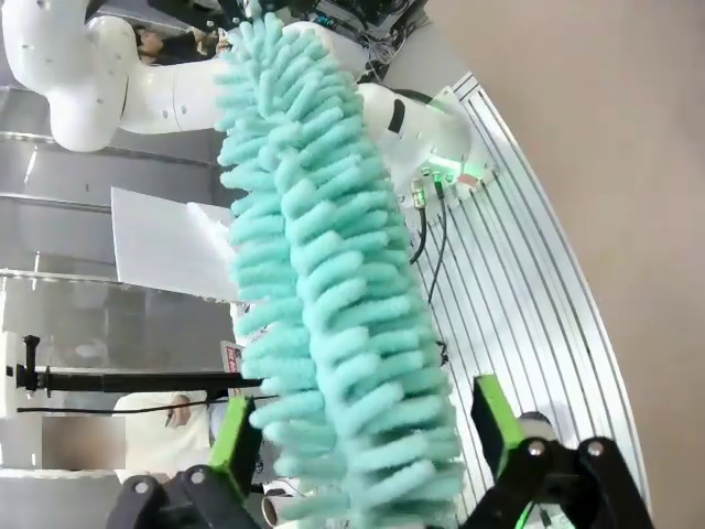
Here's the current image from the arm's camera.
Distance (the point at (423, 117), the point at (242, 89)) (meters): 0.541
Euclidean distance the point at (378, 75) to the point at (36, 220) (meters): 2.857
depth to the point at (36, 220) (meters): 2.485
the point at (161, 166) depth estimate (meters): 3.304
farther of the point at (242, 89) and the point at (378, 75): point at (378, 75)
sensor-to-point at (86, 390) distance (meters): 0.309
range to the point at (324, 58) (meters): 0.199
the point at (423, 117) distance to camera (meters): 0.669
